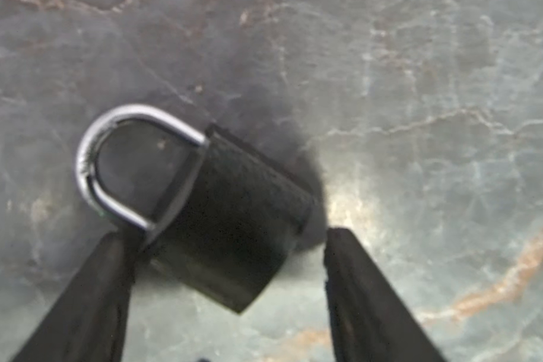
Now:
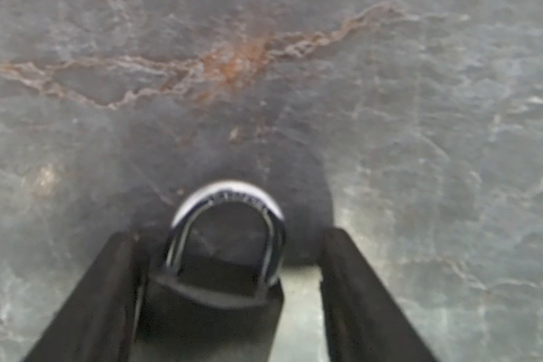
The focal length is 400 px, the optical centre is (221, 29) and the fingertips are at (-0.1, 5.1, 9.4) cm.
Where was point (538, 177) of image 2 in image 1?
out of view
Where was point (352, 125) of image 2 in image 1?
out of view
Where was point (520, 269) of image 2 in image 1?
[541, 108]
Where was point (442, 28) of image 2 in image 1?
out of view
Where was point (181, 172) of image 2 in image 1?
[197, 67]
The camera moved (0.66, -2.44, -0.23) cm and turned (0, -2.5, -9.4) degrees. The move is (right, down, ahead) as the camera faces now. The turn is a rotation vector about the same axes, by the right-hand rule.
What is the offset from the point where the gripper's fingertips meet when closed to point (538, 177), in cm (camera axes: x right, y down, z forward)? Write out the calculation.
Match in image 1: out of view, so can't triangulate
Depth: about 9.7 cm
Right of the camera: about 7.7 cm
Down from the camera: about 3.3 cm
Offset = (right, down, depth) - fingertips = (7.7, 3.3, 9.7) - (-0.1, 5.1, 9.4) = (7.8, -1.8, 0.3) cm
Is that point where the fingertips would close? no
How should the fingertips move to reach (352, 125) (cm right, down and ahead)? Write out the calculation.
Match in image 1: out of view, so can't triangulate
Depth: about 9.4 cm
Right of the camera: about 3.1 cm
Down from the camera: about 2.1 cm
Offset = (right, down, depth) - fingertips = (3.1, 2.1, 9.4) - (-0.1, 5.1, 9.4) = (3.2, -3.0, 0.0) cm
Is that point where the fingertips would close? no
